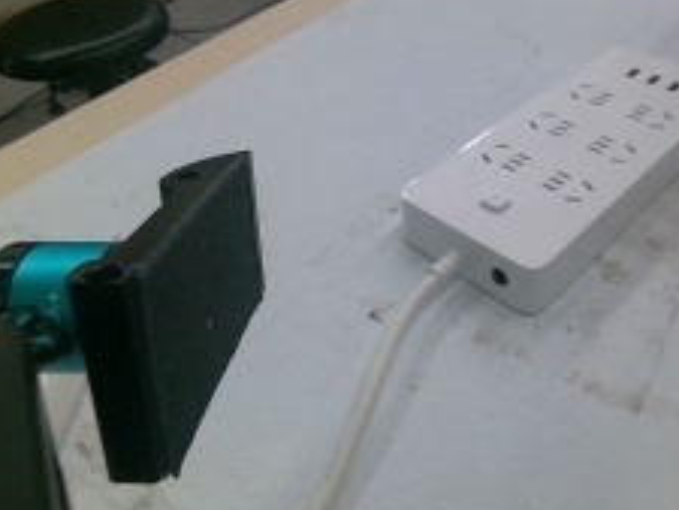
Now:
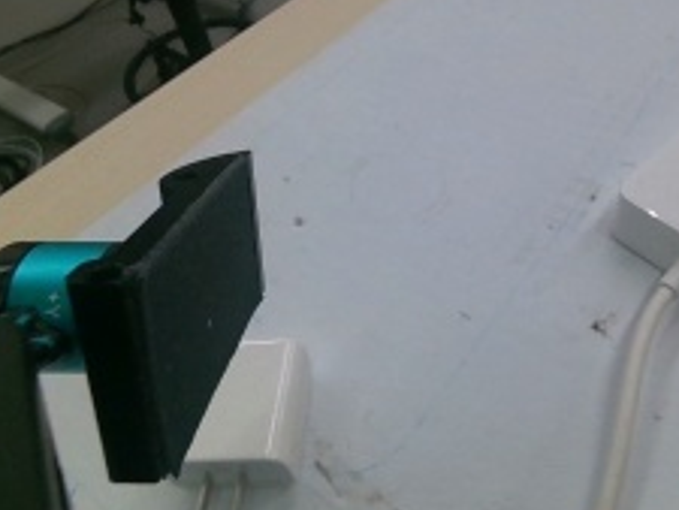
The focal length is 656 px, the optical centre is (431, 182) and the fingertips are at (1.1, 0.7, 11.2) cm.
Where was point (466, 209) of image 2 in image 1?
[276, 223]
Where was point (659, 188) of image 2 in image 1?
[436, 190]
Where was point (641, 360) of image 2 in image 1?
[396, 338]
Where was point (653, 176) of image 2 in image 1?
[434, 181]
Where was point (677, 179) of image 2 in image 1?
[454, 182]
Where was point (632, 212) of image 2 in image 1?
[412, 212]
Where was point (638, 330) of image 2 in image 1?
[400, 313]
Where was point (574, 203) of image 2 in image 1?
[376, 215]
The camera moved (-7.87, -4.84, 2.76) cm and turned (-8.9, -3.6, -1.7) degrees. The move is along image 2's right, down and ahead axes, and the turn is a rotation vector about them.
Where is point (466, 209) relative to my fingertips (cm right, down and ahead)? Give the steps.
Same point in image 1: (276, 223)
Lens distortion: small
Without the rotation = (276, 223) rotated by (8.9, 3.6, 1.7) degrees = (319, 117)
Parallax in x = 319 - 466 = -147 px
Pixels from centre = 319 - 431 = -112 px
Depth = (focal length × move right - pixels from centre × move ahead) / parallax = (656 × (-7.87) - (-112) × 2.76) / (-147) = (-5162.72 - (-309.12)) / (-147) = -4853.6 / (-147) = 33.0 cm
Right of the camera = (x - centre x) × depth / focal length = (466 - 431) × 33.0 / 656 = 1.8 cm
Down from the camera = (y - centre y) × depth / focal length = (209 - 182) × 33.0 / 656 = 1.4 cm
From the fingertips = (right, down, depth) - fingertips = (1.8, 1.4, 33.0) - (1.1, 0.7, 11.2) = (0.7, 0.7, 21.8) cm
Would the fingertips close on that exact spot? no
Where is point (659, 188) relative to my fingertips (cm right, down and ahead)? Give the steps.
Same point in image 1: (436, 190)
Lens distortion: small
Without the rotation = (436, 190) rotated by (8.9, 3.6, 1.7) degrees = (479, 88)
Parallax in x = 479 - 659 = -180 px
Pixels from centre = 479 - 431 = 48 px
Depth = (focal length × move right - pixels from centre × move ahead) / parallax = (656 × (-7.87) - 48 × 2.76) / (-180) = (-5162.72 - 132.48) / (-180) = -5295.2 / (-180) = 29.4 cm
Right of the camera = (x - centre x) × depth / focal length = (659 - 431) × 29.4 / 656 = 10.2 cm
Down from the camera = (y - centre y) × depth / focal length = (188 - 182) × 29.4 / 656 = 0.3 cm
From the fingertips = (right, down, depth) - fingertips = (10.2, 0.3, 29.4) - (1.1, 0.7, 11.2) = (9.1, -0.4, 18.2) cm
Would the fingertips close on that exact spot? no
